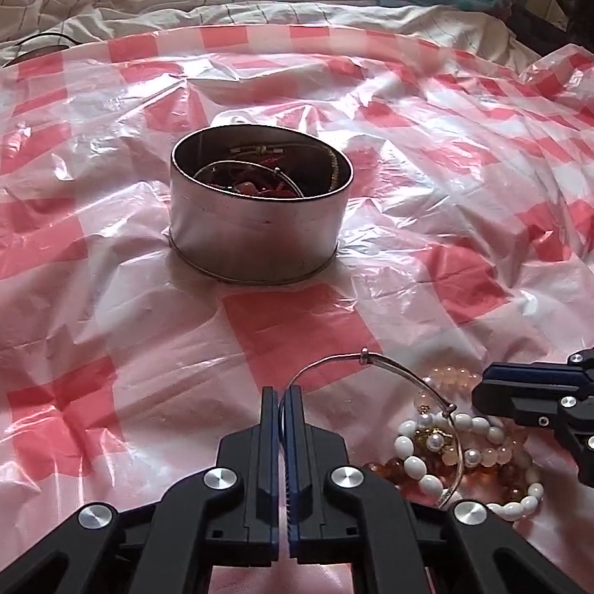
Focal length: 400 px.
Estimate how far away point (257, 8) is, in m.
0.553
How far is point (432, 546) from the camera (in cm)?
6.4
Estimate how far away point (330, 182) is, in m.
0.223
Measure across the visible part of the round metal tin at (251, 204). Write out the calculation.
True size ≈ 8.7 cm
Edges: (171, 196), (344, 214)
Size in pixels = √((344 - 171)² + (214 - 196)²) = 174 px
